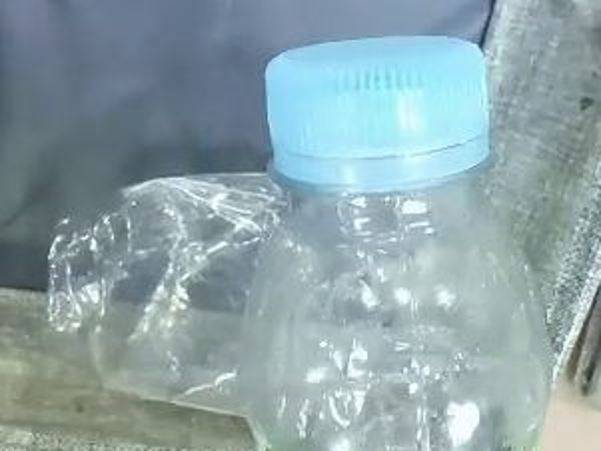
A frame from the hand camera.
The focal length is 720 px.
Input: please estimate depth for the bottle @ (392, 376)
Roughly is fine.
Output: About 10 centimeters
Input: What's the depth of the surface at (564, 2) in this frame? Roughly is fine.
Output: About 26 centimeters
Input: Is the surface at (380, 136) or the surface at (14, 76) the nearer one?
Output: The surface at (380, 136)
Input: the depth at the surface at (256, 154)? Roughly is fine.
Output: About 29 centimeters
Input: Check the photo: how much farther is the surface at (230, 366) than the surface at (392, 276)? Roughly is fine.
Output: About 19 centimeters
